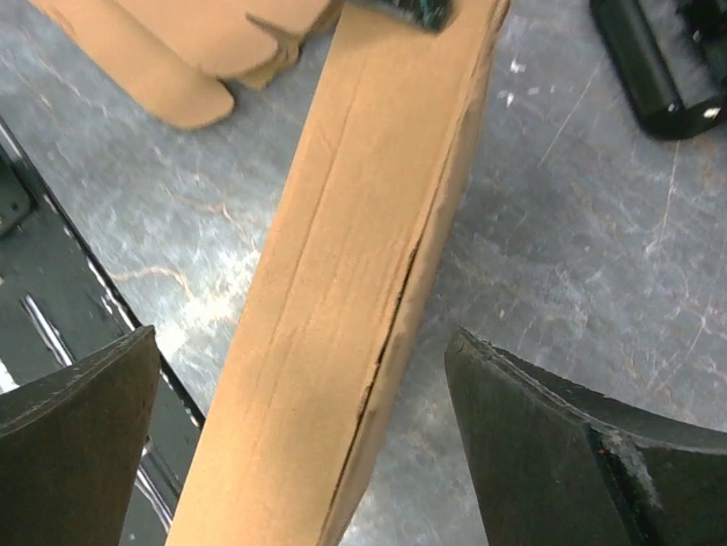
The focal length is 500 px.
Distance from the claw tips to the cardboard @ (344, 275) is estimated at 1.9 inches.
